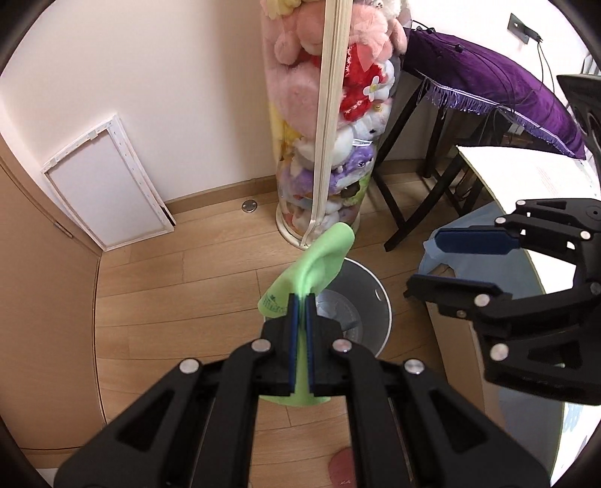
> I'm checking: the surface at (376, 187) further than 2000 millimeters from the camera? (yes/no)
no
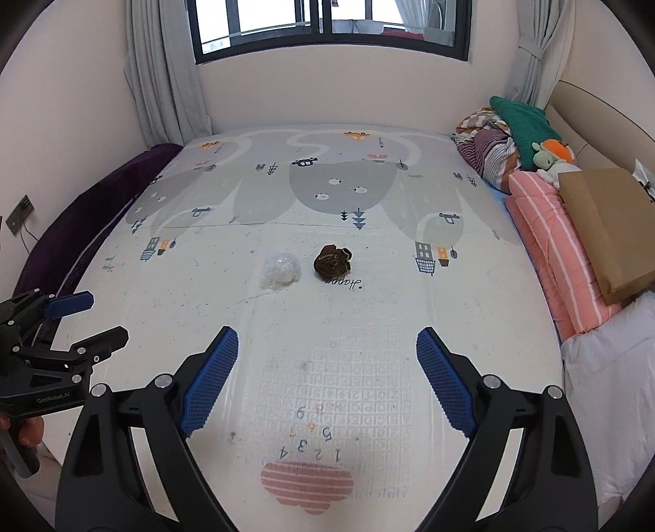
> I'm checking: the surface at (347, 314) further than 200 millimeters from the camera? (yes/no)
yes
